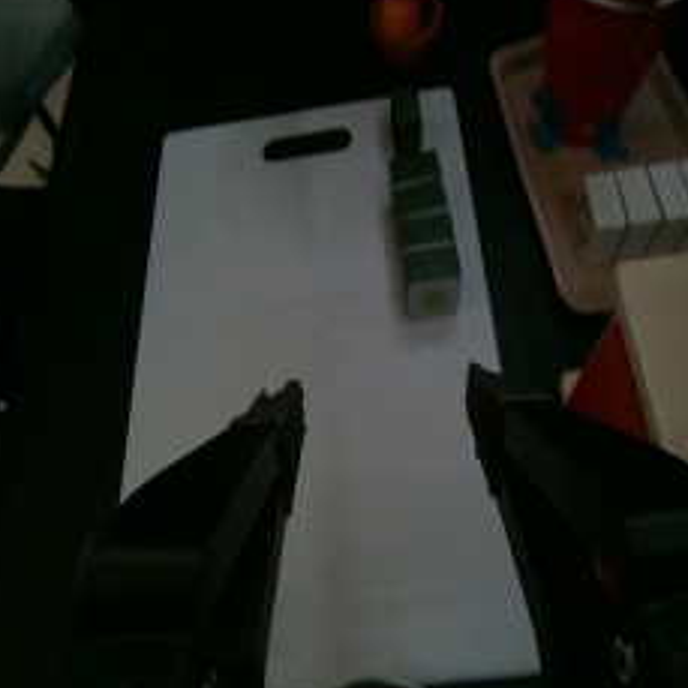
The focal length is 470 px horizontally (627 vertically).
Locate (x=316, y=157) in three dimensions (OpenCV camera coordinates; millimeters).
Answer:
(-25, -130, 441)

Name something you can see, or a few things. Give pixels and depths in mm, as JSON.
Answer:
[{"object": "white mat", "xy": [262, 316], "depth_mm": 379}]

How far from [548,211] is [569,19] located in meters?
0.105

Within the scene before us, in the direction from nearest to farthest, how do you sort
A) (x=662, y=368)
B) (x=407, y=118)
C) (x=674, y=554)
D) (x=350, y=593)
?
1. (x=674, y=554)
2. (x=662, y=368)
3. (x=350, y=593)
4. (x=407, y=118)

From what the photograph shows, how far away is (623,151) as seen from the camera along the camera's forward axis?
0.388 m

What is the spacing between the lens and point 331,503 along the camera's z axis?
0.316 m

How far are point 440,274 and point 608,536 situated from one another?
0.859ft

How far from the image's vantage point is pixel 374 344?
1.171ft

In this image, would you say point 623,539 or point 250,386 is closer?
point 623,539

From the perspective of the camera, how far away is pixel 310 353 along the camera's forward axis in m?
0.361

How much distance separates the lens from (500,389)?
0.121 metres

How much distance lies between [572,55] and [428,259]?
16.1 centimetres

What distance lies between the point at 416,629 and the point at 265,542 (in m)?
0.200

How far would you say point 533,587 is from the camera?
0.350 feet

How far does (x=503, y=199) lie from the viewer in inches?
15.48

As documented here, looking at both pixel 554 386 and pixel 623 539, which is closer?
pixel 623 539

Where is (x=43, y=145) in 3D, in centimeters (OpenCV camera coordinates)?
(-32.4, -16.0, 51.4)

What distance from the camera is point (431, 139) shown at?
43.1cm
